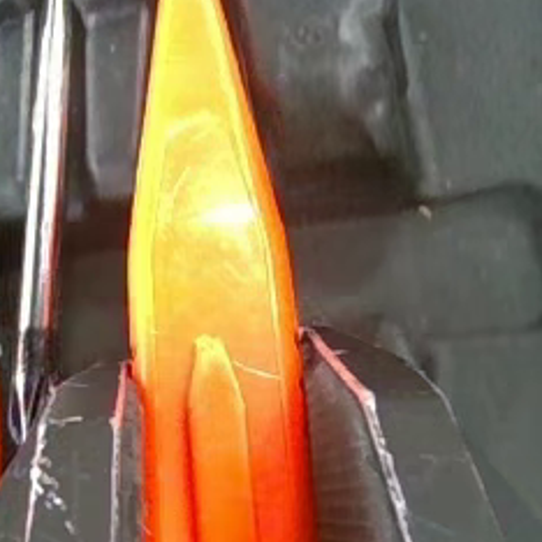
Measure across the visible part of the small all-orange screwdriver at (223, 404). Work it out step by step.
Actual size: about 1.5 cm
Edge pixels: (141, 408), (303, 402)
Size in the image = sqrt((303 - 141)^2 + (408 - 402)^2) = 162 px
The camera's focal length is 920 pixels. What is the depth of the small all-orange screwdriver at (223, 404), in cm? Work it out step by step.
Distance = focal length * actual size / size in the image = 920 * 1.5 / 162 = 8.5 cm
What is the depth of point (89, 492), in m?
0.070
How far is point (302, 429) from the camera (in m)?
0.086
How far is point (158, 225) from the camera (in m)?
0.099
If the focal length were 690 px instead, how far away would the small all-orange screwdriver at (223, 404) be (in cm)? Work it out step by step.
Distance = focal length * actual size / size in the image = 690 * 1.5 / 162 = 6.4 cm
